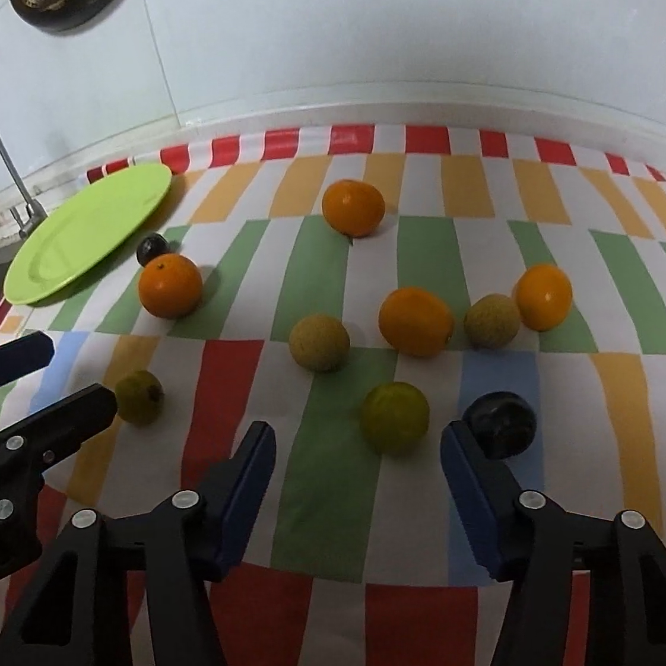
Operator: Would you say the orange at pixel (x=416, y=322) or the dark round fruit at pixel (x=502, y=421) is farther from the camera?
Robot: the orange
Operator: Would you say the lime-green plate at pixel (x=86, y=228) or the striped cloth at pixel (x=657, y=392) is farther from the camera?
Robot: the lime-green plate
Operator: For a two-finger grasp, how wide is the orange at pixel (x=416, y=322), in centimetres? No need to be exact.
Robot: 4 centimetres
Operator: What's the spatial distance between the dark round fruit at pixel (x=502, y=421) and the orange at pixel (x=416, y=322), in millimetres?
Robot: 58 millimetres
